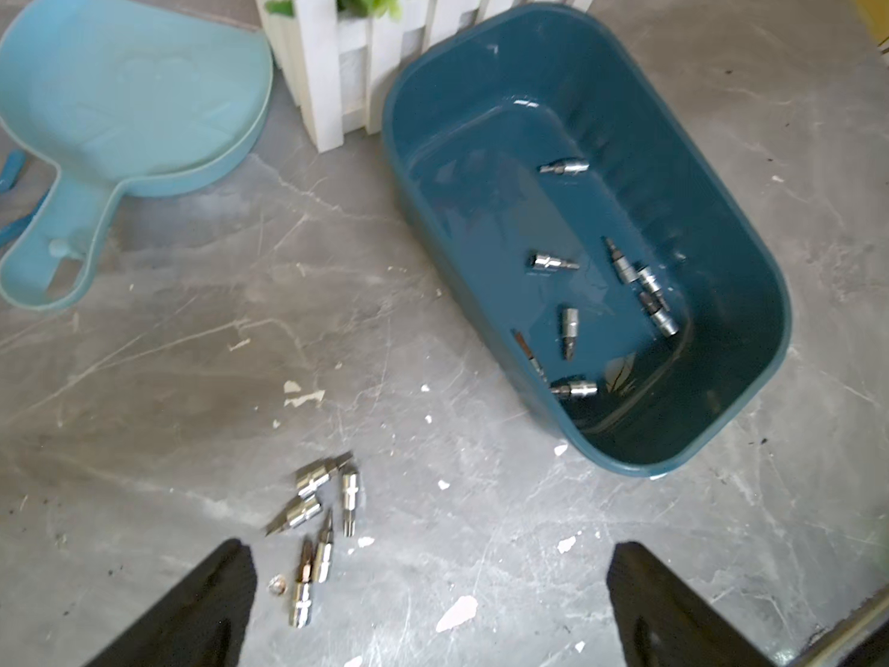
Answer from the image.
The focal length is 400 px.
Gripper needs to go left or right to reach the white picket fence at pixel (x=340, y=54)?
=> left
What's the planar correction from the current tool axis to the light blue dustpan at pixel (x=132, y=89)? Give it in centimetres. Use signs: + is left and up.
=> [18.7, 10.4]
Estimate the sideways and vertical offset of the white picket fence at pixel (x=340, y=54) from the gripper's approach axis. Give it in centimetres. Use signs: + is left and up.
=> [4.4, 11.6]
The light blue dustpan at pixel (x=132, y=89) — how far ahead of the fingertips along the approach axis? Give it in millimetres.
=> 232
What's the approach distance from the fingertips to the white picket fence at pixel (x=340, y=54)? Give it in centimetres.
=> 18.6
